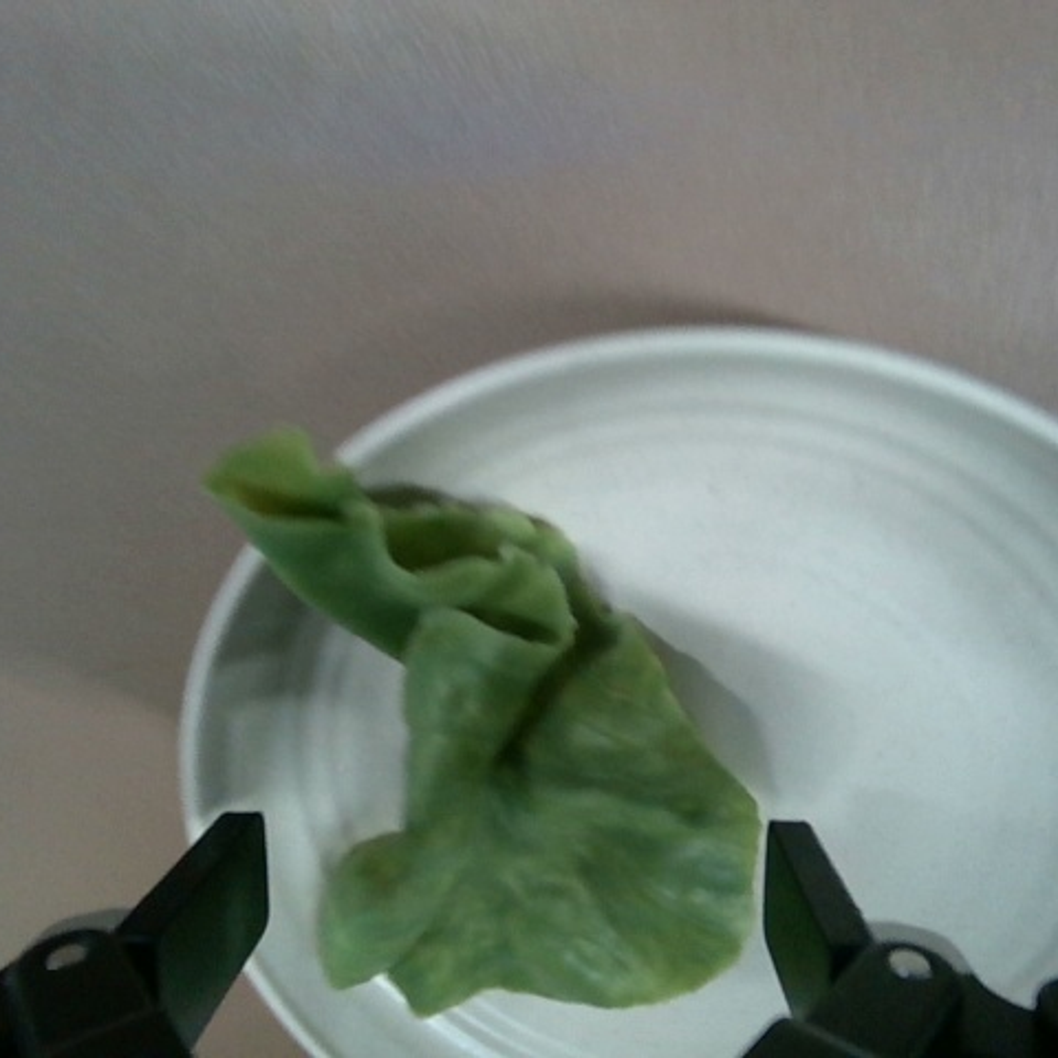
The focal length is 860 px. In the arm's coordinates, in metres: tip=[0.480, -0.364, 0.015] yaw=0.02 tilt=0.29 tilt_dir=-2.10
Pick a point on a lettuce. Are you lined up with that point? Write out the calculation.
Lettuce: at (523, 814)
Where the gripper would land: (517, 861)
Error right in the image ≈ 0.003 m
Error up in the image ≈ 0.017 m
Image right, in the arm's axes = (cos(yaw), sin(yaw)) = (cos(0.02), sin(0.02)) = (1.000, 0.020)
Image up, in the arm's axes = (-sin(yaw), cos(yaw)) = (-0.020, 1.000)
Move = error right × image right + error up × image up = 0.003 × (1.000, 0.020) + 0.017 × (-0.020, 1.000) = (0.003, 0.017) m
Target = tip + move = (0.480, -0.364) + (0.003, 0.017) = (0.483, -0.347) m
Length of the move = √(0.003² + 0.017²) = 0.017 m
Lined up (within 0.02 m)? 0.017 < 0.02, so yes
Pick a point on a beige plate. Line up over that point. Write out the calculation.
Beige plate: at (962, 574)
Where the gripper would land: (517, 861)
Error right in the image ≈ 0.075 m
Error up in the image ≈ 0.060 m
Image right, in the arm's axes = (cos(yaw), sin(yaw)) = (cos(0.02), sin(0.02)) = (1.000, 0.020)
Image up, in the arm's axes = (-sin(yaw), cos(yaw)) = (-0.020, 1.000)
Move = error right × image right + error up × image up = 0.075 × (1.000, 0.020) + 0.060 × (-0.020, 1.000) = (0.074, 0.061) m
Target = tip + move = (0.480, -0.364) + (0.074, 0.061) = (0.554, -0.303) m
Length of the move = √(0.074² + 0.061²) = 0.096 m
Lined up to begin with (within 0.02 m)? 0.096 ≥ 0.02, so no
